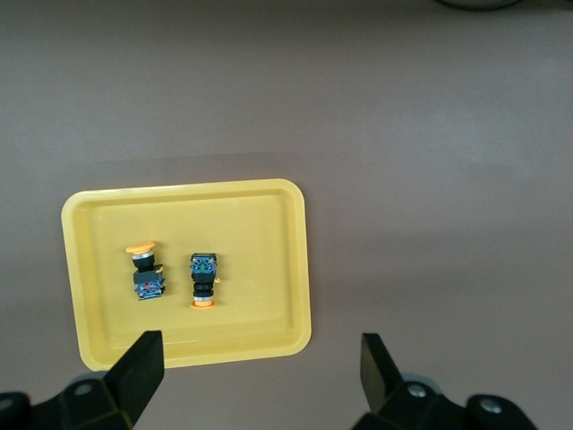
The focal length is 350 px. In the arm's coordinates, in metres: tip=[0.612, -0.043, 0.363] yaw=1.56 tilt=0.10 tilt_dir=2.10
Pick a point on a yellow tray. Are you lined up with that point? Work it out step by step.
Yellow tray: pixel (247, 221)
Spot straight below the gripper: (259, 240)
Gap right in the image ≈ -0.016 m
Gap up in the image ≈ 0.029 m
Image right, in the arm's axes = (cos(yaw), sin(yaw)) = (cos(1.56), sin(1.56)) = (0.011, 1.000)
Image up, in the arm's axes = (-sin(yaw), cos(yaw)) = (-1.000, 0.011)
Move = gap right × image right + gap up × image up = -0.016 × (0.011, 1.000) + 0.029 × (-1.000, 0.011) = (-0.029, -0.016) m
New position = tip + move = (0.612, -0.043) + (-0.029, -0.016) = (0.583, -0.059) m
Distance to move = √((-0.029)² + (-0.016)²) = 0.033 m
Lined up (within 0.02 m)? 0.033 ≥ 0.02, so no
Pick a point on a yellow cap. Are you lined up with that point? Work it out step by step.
Yellow cap: pixel (140, 248)
Spot straight below the gripper: (259, 240)
Gap right in the image ≈ -0.163 m
Gap up in the image ≈ -0.003 m
Image right, in the arm's axes = (cos(yaw), sin(yaw)) = (cos(1.56), sin(1.56)) = (0.011, 1.000)
Image up, in the arm's axes = (-sin(yaw), cos(yaw)) = (-1.000, 0.011)
Move = gap right × image right + gap up × image up = -0.163 × (0.011, 1.000) + (-0.003) × (-1.000, 0.011) = (0.001, -0.163) m
New position = tip + move = (0.612, -0.043) + (0.001, -0.163) = (0.613, -0.206) m
Distance to move = √(0.001² + (-0.163)²) = 0.163 m
Lined up (within 0.02 m)? 0.163 ≥ 0.02, so no
